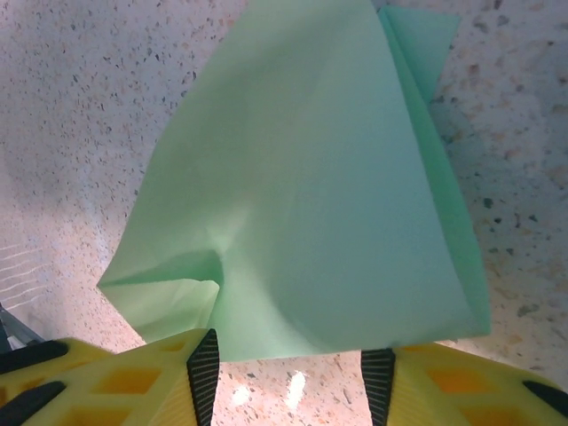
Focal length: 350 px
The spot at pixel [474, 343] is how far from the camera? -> 9.4 centimeters
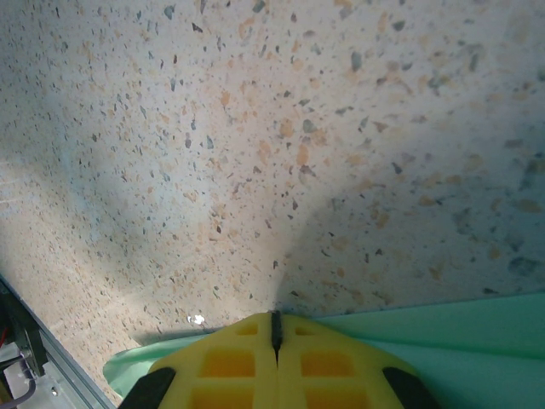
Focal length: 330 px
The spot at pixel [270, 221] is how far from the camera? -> 8.6 centimeters
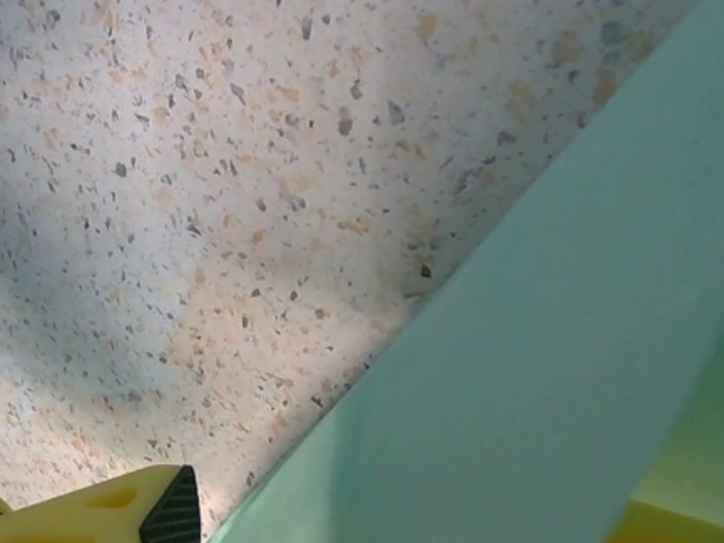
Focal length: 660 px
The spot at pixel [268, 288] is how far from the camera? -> 13.0 centimeters
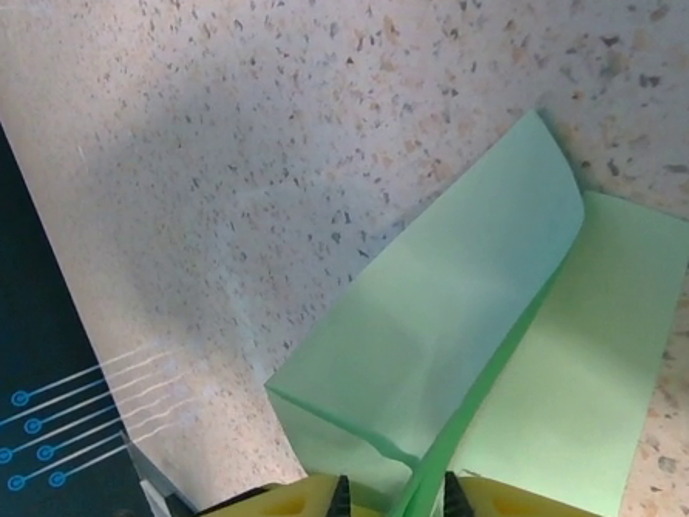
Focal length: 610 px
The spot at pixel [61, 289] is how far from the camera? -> 76.2 centimeters
